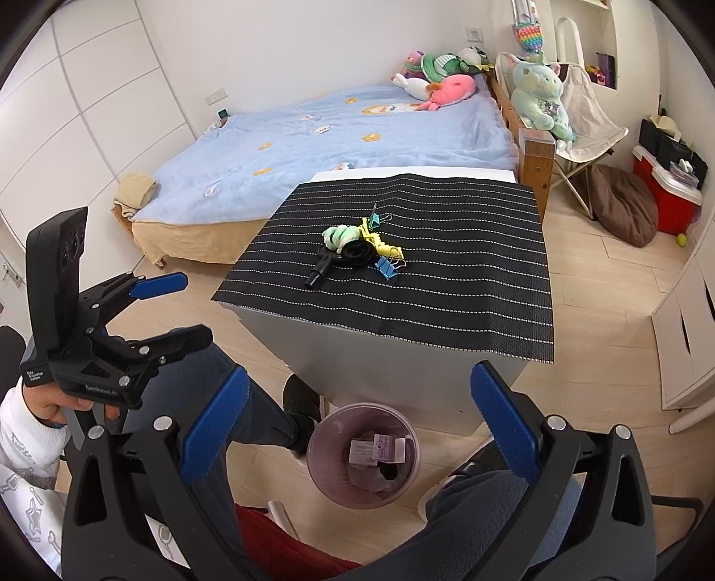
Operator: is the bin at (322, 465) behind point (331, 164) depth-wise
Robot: No.
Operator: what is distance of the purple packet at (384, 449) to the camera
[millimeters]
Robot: Approximately 539 millimeters.
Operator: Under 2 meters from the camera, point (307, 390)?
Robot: Yes.
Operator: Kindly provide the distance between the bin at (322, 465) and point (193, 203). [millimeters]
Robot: Approximately 951 millimeters.
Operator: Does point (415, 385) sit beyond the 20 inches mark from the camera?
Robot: No.
